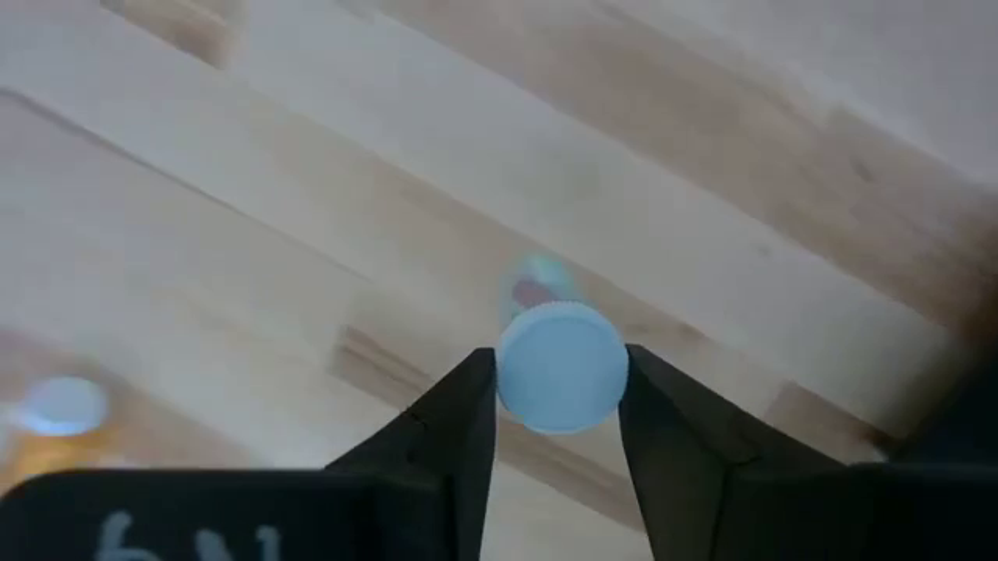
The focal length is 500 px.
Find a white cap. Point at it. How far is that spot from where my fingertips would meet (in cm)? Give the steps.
Where the fingertips would meet: at (553, 368), depth ≈ 10.9 cm
White cap: at (559, 349), depth ≈ 9.8 cm
Forward = object depth − fingertip depth = 9.8 − 10.9 = -1.1 cm
Right of the fingertips ≈ 0.0 cm
Down from the fingertips ≈ -0.5 cm
Distance = √(forward² + right² + down²) = √((-1.1)² + 0.0² + (-0.5)²) = 1.2 cm
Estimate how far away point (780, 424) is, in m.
0.19
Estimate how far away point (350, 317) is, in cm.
19.9
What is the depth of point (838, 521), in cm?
4.3
